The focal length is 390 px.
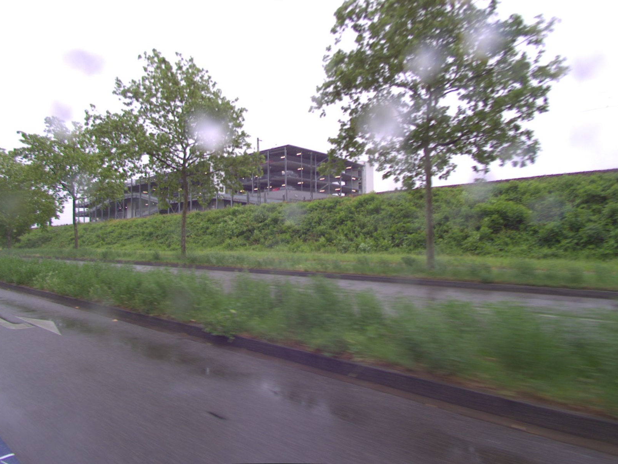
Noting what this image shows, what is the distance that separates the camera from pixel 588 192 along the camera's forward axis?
2536 centimetres

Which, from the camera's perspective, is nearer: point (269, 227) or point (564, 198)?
point (564, 198)

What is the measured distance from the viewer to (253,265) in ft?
54.9

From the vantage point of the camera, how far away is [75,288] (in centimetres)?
940

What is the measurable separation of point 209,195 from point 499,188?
69.5 ft

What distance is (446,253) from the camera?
24.5 metres

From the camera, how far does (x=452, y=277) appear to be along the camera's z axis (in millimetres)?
11834

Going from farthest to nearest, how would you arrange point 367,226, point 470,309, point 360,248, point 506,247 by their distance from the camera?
point 367,226, point 360,248, point 506,247, point 470,309

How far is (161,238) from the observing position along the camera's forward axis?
170ft

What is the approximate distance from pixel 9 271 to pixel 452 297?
14.4m

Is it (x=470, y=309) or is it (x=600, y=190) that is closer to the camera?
(x=470, y=309)

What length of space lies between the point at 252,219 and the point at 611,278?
36.1 metres

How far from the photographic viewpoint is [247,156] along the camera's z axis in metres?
22.7

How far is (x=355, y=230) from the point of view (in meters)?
32.8

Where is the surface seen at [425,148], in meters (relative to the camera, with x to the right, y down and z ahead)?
(4.02, -2.82, 13.71)

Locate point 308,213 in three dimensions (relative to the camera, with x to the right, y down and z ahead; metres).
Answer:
(-0.06, -1.81, 38.97)

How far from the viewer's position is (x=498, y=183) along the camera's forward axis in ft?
106

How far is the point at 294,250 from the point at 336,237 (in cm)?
381

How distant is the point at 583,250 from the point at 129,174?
89.2 ft

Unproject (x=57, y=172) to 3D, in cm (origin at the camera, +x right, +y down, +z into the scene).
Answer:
(-2068, -474, 3027)

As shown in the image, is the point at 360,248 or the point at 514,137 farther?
the point at 360,248

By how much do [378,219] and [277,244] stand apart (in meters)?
9.21

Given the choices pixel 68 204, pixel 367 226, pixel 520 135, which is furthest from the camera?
pixel 68 204
